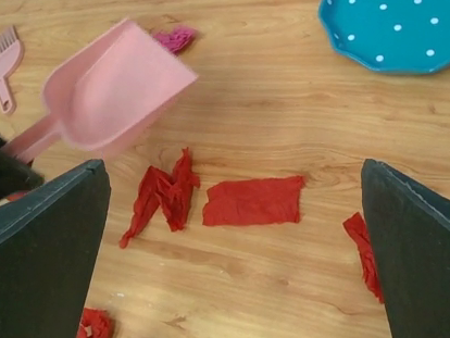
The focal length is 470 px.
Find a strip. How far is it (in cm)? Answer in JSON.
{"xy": [251, 200], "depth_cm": 46.6}
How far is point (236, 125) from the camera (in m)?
0.520
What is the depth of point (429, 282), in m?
0.096
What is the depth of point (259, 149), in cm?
49.4
